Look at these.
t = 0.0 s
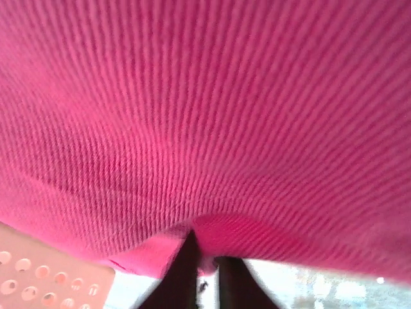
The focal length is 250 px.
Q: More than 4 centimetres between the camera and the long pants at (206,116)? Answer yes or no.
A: Yes
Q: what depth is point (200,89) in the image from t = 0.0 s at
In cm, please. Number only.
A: 6.1
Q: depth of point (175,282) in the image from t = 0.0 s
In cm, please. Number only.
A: 5.9
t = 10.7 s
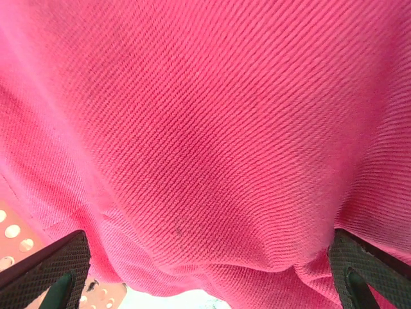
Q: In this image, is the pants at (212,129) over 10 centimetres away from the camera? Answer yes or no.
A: No
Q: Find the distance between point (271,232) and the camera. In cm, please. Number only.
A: 8.8
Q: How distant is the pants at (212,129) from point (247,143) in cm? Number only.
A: 1.1
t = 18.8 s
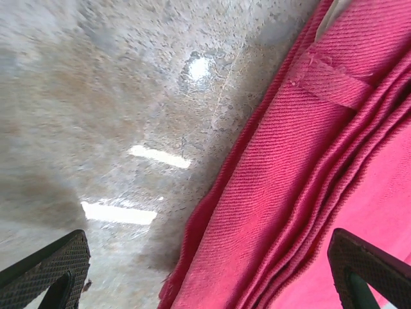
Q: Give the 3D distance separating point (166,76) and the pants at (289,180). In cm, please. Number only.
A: 6.6
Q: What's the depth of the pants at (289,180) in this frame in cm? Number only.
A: 10.8
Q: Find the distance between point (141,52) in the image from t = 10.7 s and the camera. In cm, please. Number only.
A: 6.9
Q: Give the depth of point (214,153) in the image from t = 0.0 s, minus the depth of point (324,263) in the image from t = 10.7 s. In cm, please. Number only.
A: -2.5
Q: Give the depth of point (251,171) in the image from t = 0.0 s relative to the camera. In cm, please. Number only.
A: 7.4
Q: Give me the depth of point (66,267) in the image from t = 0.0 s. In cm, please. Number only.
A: 21.0
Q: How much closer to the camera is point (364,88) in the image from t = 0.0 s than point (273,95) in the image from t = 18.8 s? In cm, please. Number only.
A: 4.8
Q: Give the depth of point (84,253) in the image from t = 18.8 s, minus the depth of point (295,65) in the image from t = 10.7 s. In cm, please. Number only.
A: 3.2
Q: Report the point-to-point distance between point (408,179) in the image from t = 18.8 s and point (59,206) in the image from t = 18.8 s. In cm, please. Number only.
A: 18.9
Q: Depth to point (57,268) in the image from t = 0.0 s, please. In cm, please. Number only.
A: 20.6
